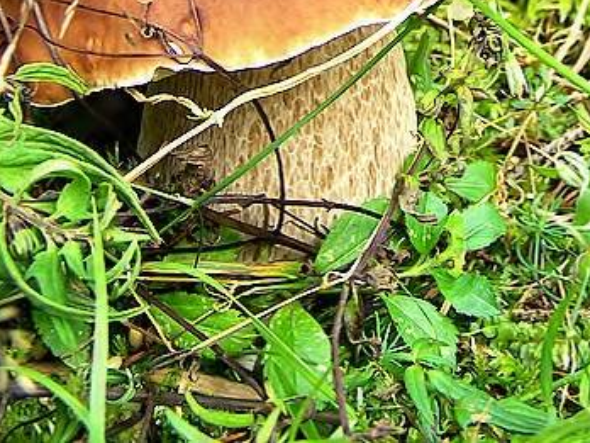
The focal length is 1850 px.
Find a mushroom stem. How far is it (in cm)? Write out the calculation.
Position in the image: (312, 153)
Endpoints: (139, 146), (414, 123)
Size in pixels = sqrt((414 - 139)**2 + (146 - 123)**2) = 276 px
Real size ~ 6.7 cm
Distance = focal length * real size / size in pixels = 1850 * 6.7 / 276 = 44.9 cm
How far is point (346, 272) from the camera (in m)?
0.421
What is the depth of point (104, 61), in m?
0.400
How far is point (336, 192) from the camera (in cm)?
44.7
